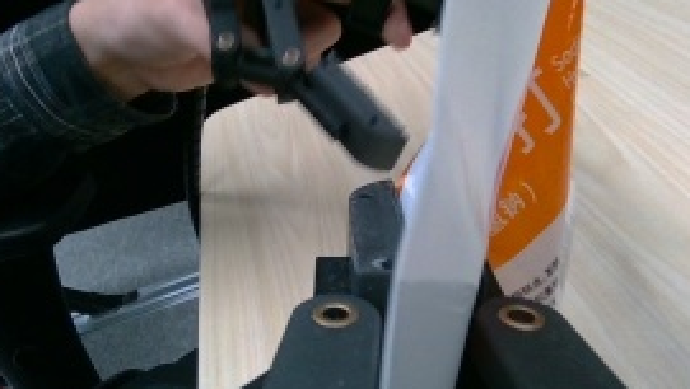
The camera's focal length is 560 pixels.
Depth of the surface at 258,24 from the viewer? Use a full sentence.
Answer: From the viewpoint of this photo, the surface at 258,24 is 202 millimetres away.
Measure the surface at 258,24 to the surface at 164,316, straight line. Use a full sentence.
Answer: The segment joining the surface at 258,24 and the surface at 164,316 has a length of 1148 millimetres.
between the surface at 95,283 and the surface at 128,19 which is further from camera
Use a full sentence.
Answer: In this photo, of the surface at 95,283 and the surface at 128,19, the more distant one is the surface at 95,283.
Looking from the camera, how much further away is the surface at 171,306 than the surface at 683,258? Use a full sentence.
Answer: Along the optical axis, the surface at 171,306 is offset behind the surface at 683,258 by 1008 millimetres.
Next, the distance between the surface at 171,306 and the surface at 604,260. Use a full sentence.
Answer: The vector from the surface at 171,306 to the surface at 604,260 has a length of 1143 millimetres.
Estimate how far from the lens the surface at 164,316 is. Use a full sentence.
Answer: In camera coordinates, the surface at 164,316 has a depth of 1236 millimetres.
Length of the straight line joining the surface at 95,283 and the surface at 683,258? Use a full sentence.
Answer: From the surface at 95,283 to the surface at 683,258 it is 1377 millimetres.
